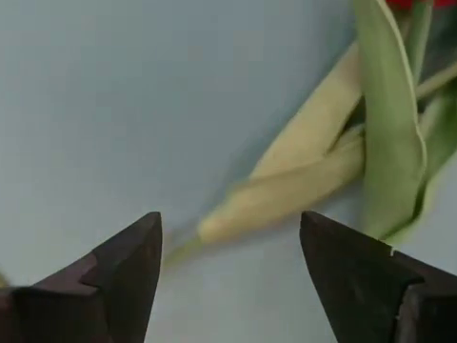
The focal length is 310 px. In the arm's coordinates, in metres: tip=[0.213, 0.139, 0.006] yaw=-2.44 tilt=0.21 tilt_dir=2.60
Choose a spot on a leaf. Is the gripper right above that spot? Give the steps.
Leaf: at (394, 172)
Spot straight below the gripper: (235, 209)
Error right in the image ≈ 0.052 m
Error up in the image ≈ 0.017 m
Image right, in the arm's axes = (cos(yaw), sin(yaw)) = (cos(-2.44), sin(-2.44)) = (-0.764, -0.645)
Image up, in the arm's axes = (-sin(yaw), cos(yaw)) = (0.645, -0.764)
Move = error right * image right + error up * image up = 0.052 * (-0.764, -0.645) + 0.017 * (0.645, -0.764) = (-0.029, -0.047) m
Goal = tip + move = (0.213, 0.139) + (-0.029, -0.047) = (0.184, 0.092) m
Distance to move = sqrt((-0.029)^2 + (-0.047)^2) = 0.055 m
Lined up (within 0.02 m)? 0.055 >= 0.02, so no
